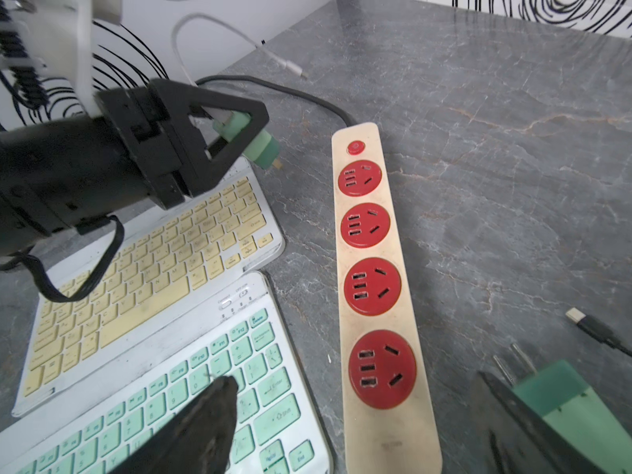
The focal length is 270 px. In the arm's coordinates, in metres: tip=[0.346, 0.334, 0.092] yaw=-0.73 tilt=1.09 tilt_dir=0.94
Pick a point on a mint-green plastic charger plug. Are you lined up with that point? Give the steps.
Mint-green plastic charger plug: pixel (262, 149)
Going straight down, the gripper lands at: (373, 403)
Error right in the image ≈ -0.096 m
Error up in the image ≈ 0.188 m
Image right, in the arm's axes = (cos(yaw), sin(yaw)) = (cos(-0.73), sin(-0.73)) = (0.745, -0.667)
Image up, in the arm's axes = (-sin(yaw), cos(yaw)) = (0.667, 0.745)
Move = error right * image right + error up * image up = -0.096 * (0.745, -0.667) + 0.188 * (0.667, 0.745) = (0.054, 0.204) m
Target = tip + move = (0.346, 0.334) + (0.054, 0.204) = (0.400, 0.538) m
Length of the move = sqrt(0.054^2 + 0.204^2) = 0.211 m
Lined up (within 0.02 m)? 0.211 >= 0.02, so no
